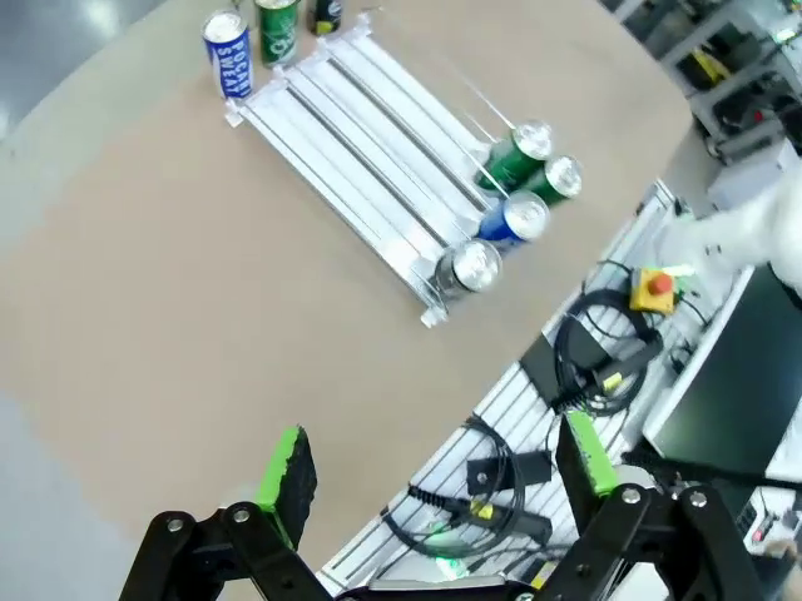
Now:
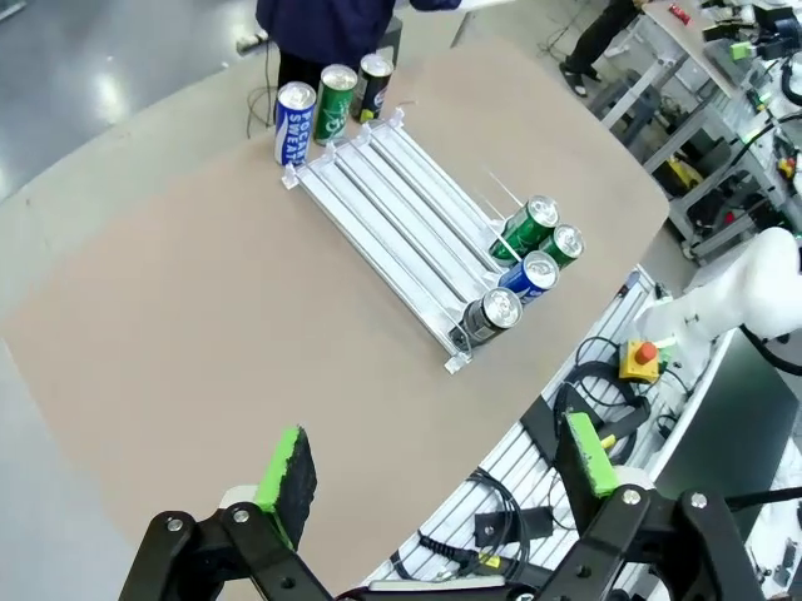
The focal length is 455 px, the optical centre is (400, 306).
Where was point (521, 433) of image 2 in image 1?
[518, 373]
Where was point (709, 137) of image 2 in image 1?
[738, 30]
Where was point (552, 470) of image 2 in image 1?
[551, 411]
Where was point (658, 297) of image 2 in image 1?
[677, 214]
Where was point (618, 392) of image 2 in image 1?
[628, 323]
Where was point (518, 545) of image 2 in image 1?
[512, 492]
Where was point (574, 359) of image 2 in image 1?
[580, 289]
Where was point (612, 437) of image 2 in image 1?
[618, 375]
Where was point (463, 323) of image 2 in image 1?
[434, 278]
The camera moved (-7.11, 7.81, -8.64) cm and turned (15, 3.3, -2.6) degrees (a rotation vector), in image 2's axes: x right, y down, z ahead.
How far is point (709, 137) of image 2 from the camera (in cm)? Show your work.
Same point in image 1: (738, 30)
Lens distortion: too large to triangulate
Estimated depth ≈ 207.4 cm
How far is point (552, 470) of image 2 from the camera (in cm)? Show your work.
Same point in image 1: (551, 411)
Lens distortion: too large to triangulate
Estimated depth ≈ 76.8 cm
